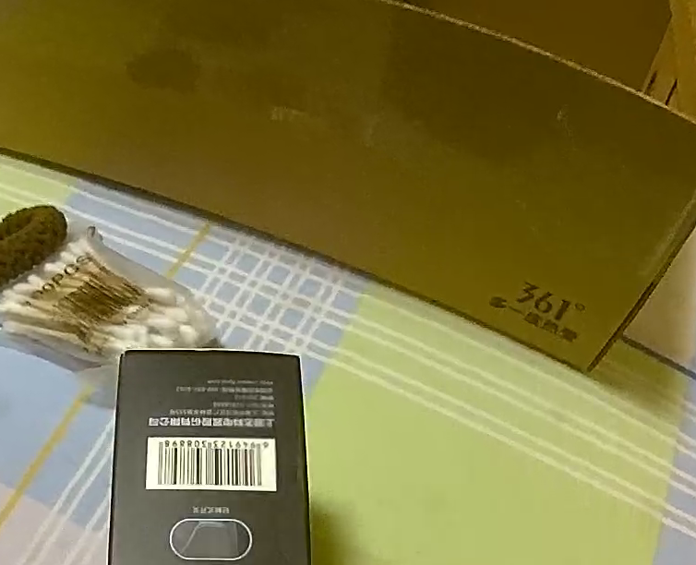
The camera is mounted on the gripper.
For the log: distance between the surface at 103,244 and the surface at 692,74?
24.7 cm.

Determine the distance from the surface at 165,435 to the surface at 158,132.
17.1 cm.

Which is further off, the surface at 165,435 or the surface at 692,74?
The surface at 692,74.

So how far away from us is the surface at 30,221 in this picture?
27.1 cm.

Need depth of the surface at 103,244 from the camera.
27.5 cm.

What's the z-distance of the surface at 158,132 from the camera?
26.9 cm.

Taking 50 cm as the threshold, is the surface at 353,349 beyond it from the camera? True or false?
False.

